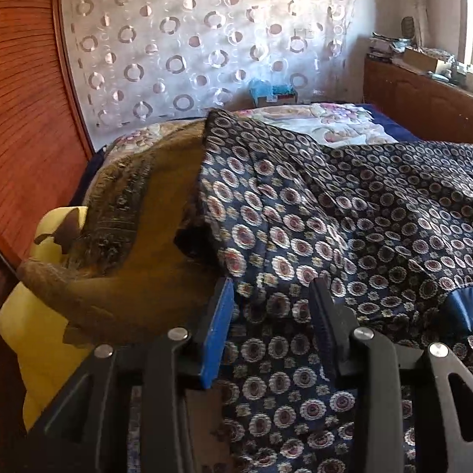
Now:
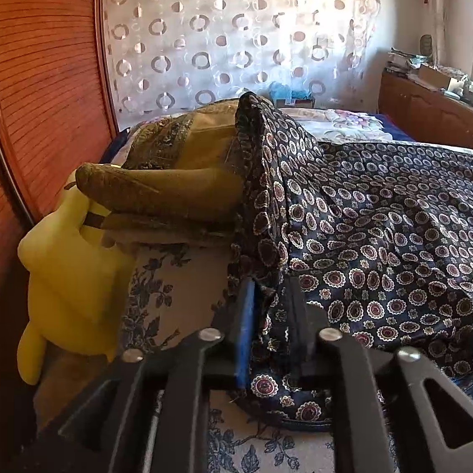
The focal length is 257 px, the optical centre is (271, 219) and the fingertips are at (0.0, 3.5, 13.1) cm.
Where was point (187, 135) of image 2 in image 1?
[147, 189]
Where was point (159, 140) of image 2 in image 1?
[113, 202]
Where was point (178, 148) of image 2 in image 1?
[137, 210]
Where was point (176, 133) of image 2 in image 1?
[132, 189]
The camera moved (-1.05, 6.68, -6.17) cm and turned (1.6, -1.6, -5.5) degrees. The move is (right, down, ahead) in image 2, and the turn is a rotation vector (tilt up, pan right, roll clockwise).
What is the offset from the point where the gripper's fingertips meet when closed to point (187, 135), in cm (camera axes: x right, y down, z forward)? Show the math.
Match in image 1: (147, 189)
Lens distortion: too large to triangulate
Estimated depth ≈ 27.5 cm
Right of the camera ≈ -9.8 cm
Down from the camera ≈ -9.7 cm
From the fingertips = (right, down, depth) − fingertips = (-9.8, -9.7, 27.5) − (0.0, 3.5, 13.1) = (-9.8, -13.2, 14.4) cm
Between the fingers? no
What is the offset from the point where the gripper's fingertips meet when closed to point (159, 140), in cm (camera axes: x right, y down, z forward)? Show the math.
Match in image 1: (113, 202)
Lens distortion: large, but it has little effect on this depth
With the camera's turn undone = (113, 202) rotated by (-1.6, 1.6, 5.5) degrees = (125, 195)
Disparity in y = 195 − 140 = 55 px
Pixels from centre = 195 − 219 = -24 px
Depth = (focal length × move down − pixels from centre × move ahead) ÷ disparity = (257 × 6.68 − (-24) × (-6.17)) ÷ 55 = (1716.76 − 148.08) ÷ 55 = 1568.68 ÷ 55 = 28.5 cm
Right of the camera ≈ -13.8 cm
Down from the camera ≈ -9.7 cm
From the fingertips = (right, down, depth) − fingertips = (-13.8, -9.7, 28.5) − (0.0, 3.5, 13.1) = (-13.8, -13.2, 15.4) cm
Between the fingers? no
